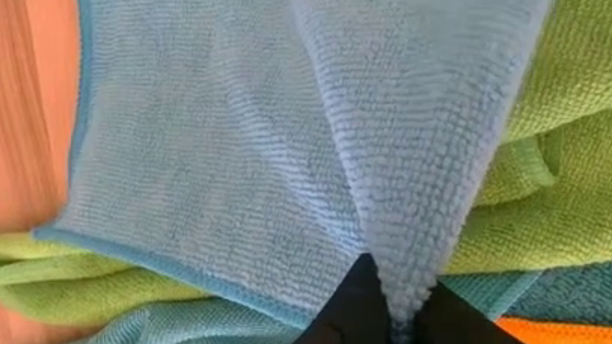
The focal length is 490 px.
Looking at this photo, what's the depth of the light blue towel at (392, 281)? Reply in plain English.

It's 3.6 in away.

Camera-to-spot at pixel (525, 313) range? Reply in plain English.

Roughly 7.1 in from the viewpoint.

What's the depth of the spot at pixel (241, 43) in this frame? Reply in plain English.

It's roughly 7.3 in from the lens.

